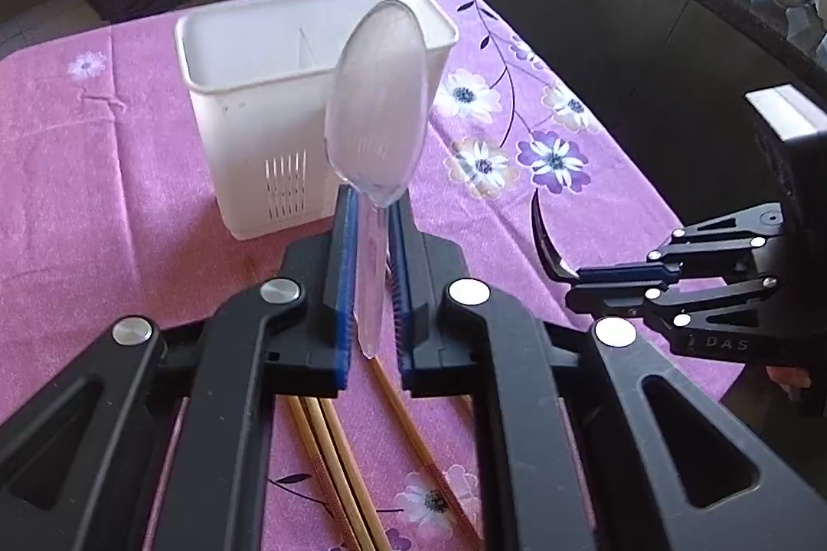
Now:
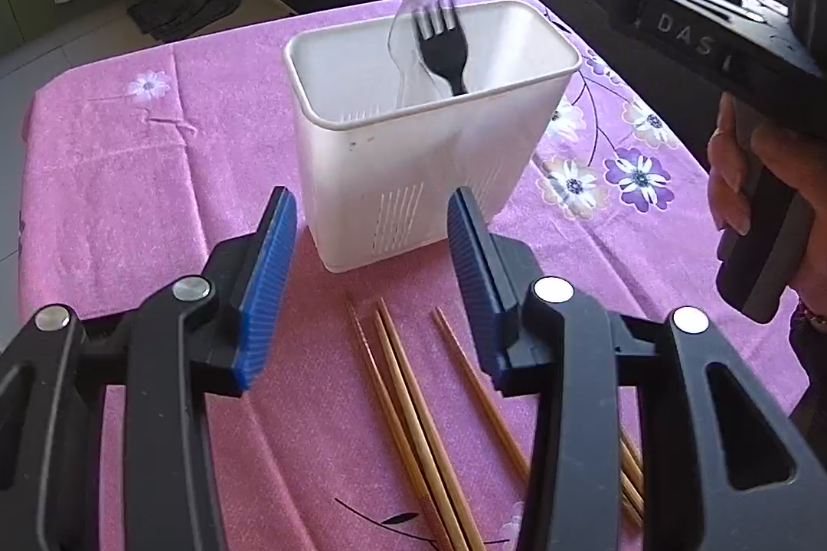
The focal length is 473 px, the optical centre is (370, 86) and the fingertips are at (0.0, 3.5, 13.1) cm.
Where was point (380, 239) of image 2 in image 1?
[277, 208]
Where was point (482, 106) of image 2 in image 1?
[358, 76]
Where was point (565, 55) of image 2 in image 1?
[444, 30]
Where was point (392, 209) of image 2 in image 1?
[279, 176]
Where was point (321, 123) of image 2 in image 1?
[196, 89]
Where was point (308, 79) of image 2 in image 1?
[195, 52]
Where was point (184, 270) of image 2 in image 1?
[105, 234]
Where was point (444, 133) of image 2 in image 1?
[320, 102]
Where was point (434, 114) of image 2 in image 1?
[306, 82]
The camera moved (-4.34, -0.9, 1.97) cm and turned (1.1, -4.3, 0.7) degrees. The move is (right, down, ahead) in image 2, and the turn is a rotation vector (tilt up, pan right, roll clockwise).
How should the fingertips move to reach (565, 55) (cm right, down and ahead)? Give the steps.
Match in image 1: (444, 30)
Lens distortion: too large to triangulate
Depth by eye ~ 23.9 cm
Right of the camera ~ 10.5 cm
Down from the camera ~ -1.7 cm
From the fingertips = (right, down, depth) - fingertips = (10.5, -1.7, 23.9) - (0.0, 3.5, 13.1) = (10.5, -5.2, 10.8) cm
Between the fingers? no
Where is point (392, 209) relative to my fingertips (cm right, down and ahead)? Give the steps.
Match in image 1: (279, 176)
Lens distortion: small
Without the rotation = (279, 176) rotated by (-1.1, 4.3, -0.7) degrees = (316, 185)
Parallax in x = 316 - 392 = -76 px
Pixels from centre = 316 - 370 = -54 px
Depth = (focal length * move right - pixels from centre * move ahead) / parallax = (473 * (-4.34) - (-54) * 1.97) / (-76) = (-2052.82 - (-106.38)) / (-76) = -1946.44 / (-76) = 25.6 cm
Right of the camera ~ 1.2 cm
Down from the camera ~ 6.8 cm
From the fingertips = (right, down, depth) - fingertips = (1.2, 6.8, 25.6) - (0.0, 3.5, 13.1) = (1.2, 3.3, 12.5) cm
Between the fingers? no
